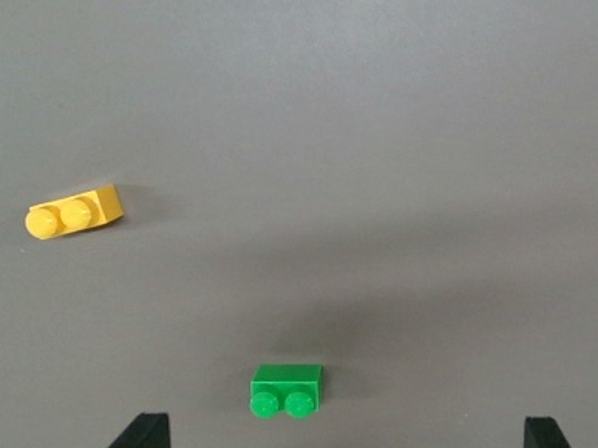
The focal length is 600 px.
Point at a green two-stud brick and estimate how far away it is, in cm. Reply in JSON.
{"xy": [282, 388], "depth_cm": 55.5}
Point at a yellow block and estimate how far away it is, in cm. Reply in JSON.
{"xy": [79, 212], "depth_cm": 51.4}
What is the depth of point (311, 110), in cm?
55.1
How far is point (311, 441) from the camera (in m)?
0.614
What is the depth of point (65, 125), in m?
0.548
